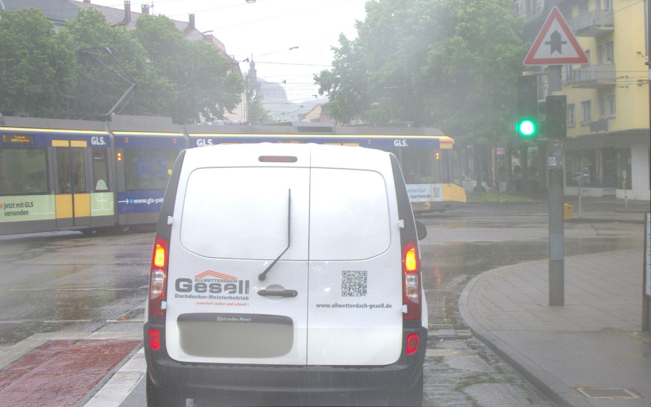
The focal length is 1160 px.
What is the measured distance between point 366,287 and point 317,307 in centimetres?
31

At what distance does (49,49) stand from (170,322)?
2954 inches

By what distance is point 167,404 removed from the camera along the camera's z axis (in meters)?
6.81

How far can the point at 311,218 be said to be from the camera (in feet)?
22.5

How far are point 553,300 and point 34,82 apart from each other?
65803 millimetres

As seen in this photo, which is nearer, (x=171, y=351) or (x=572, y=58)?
(x=171, y=351)

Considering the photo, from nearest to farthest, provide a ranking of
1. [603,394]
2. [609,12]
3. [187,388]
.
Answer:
[187,388] < [603,394] < [609,12]

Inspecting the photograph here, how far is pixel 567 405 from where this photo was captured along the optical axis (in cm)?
795

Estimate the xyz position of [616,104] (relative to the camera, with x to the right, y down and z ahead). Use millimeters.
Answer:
(2962, -954, 11735)

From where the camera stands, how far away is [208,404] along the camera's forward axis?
267 inches

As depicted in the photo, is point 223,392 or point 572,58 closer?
point 223,392

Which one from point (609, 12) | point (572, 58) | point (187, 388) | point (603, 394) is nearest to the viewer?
point (187, 388)

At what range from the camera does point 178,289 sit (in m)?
6.91

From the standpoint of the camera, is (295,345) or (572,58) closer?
(295,345)

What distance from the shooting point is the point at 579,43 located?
14665mm

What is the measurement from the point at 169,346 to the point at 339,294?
1.08 m

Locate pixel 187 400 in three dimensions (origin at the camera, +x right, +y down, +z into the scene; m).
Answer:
(-0.83, 1.22, 7.07)

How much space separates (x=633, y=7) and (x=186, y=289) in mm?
6647

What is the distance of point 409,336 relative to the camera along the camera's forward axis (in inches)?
269

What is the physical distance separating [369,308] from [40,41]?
7522 cm

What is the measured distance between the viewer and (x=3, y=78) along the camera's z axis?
76401mm

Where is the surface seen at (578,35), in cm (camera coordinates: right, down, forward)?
(322, -206, 1467)

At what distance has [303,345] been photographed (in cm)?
682
